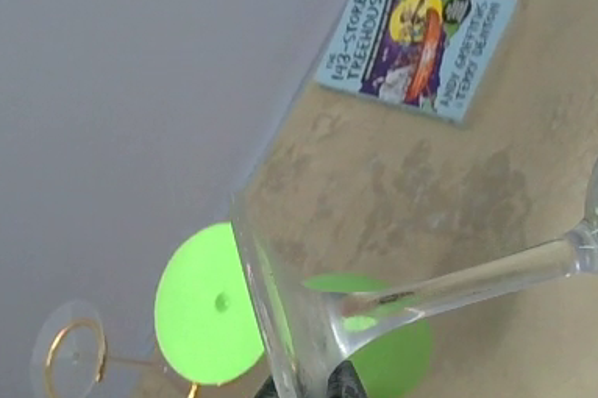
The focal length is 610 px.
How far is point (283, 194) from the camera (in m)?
0.69
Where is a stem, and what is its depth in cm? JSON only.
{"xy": [370, 314], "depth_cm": 13.3}
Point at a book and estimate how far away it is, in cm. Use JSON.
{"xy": [412, 44], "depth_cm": 62.8}
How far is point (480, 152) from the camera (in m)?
0.58
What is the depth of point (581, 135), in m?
0.54
